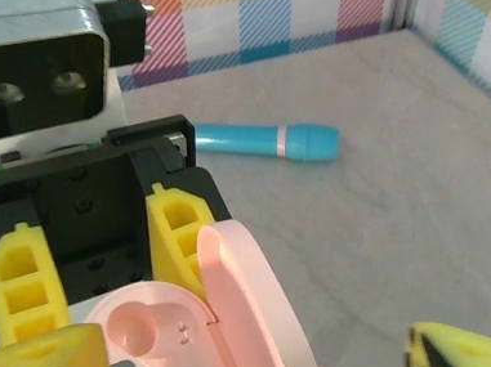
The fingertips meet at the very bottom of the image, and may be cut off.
- Find how much the case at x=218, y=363 is above or below the end effector axis, per the wrist camera.
[A] up by 3.9 cm
[B] down by 3.9 cm
- B
- I'd like the distance from the camera to the case.
[A] 20.0 cm
[B] 13.9 cm
- B
- what sideways move puts the gripper in line with the case?
- Left by 1.0 cm
